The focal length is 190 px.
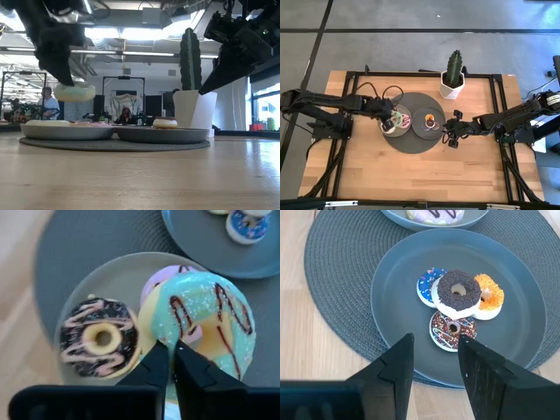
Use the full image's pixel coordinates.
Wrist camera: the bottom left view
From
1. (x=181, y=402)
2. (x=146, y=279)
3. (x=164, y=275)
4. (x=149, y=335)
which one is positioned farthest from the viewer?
(x=146, y=279)

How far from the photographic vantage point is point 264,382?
205mm

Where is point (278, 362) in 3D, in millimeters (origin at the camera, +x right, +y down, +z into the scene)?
(162, 55, 208)

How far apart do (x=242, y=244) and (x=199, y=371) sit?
8.97 inches

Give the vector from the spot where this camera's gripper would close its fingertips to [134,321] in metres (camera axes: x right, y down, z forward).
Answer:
(-0.022, -0.014, 0.086)

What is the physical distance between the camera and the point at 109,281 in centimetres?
22.3

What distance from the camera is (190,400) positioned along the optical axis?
0.067m

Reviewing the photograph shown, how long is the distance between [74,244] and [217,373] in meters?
0.231

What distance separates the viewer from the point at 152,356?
8.2 cm

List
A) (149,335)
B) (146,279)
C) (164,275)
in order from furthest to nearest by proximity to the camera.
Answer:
(146,279) → (164,275) → (149,335)

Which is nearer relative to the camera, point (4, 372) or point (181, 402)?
point (181, 402)

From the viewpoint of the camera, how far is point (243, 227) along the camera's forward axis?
0.216 metres

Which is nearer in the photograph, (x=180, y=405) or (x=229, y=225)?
(x=180, y=405)

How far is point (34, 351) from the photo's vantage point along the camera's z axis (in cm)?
21.8

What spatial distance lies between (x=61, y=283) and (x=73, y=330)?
7.0 centimetres

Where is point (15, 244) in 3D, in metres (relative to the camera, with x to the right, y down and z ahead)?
(-0.153, -0.087, 0.242)

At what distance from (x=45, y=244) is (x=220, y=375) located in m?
0.252

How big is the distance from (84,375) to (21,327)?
9.9 centimetres

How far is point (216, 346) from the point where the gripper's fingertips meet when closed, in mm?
31

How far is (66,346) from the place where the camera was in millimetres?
191

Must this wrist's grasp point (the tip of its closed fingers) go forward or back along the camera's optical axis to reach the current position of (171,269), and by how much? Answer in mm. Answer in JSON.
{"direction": "forward", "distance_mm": 96}

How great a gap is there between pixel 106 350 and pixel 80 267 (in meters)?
0.109

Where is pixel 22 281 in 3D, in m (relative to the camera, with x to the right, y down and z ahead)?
(-0.140, -0.039, 0.233)

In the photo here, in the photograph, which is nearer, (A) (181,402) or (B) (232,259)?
(A) (181,402)

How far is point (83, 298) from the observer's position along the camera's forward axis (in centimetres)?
21.2

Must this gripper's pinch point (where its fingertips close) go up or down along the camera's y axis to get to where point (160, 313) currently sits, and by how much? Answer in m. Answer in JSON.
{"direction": "up", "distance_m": 0.022}

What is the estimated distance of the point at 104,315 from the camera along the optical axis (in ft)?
0.633
